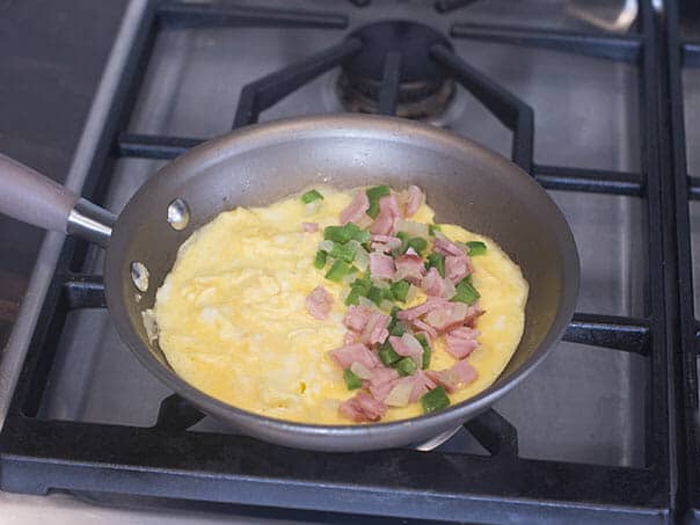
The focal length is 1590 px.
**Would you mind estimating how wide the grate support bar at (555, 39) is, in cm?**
1.1 cm

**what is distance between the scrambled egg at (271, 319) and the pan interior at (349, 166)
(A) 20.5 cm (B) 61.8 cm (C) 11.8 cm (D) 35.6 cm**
(C) 11.8 cm

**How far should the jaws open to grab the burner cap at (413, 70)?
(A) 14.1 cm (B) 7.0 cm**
(B) 7.0 cm

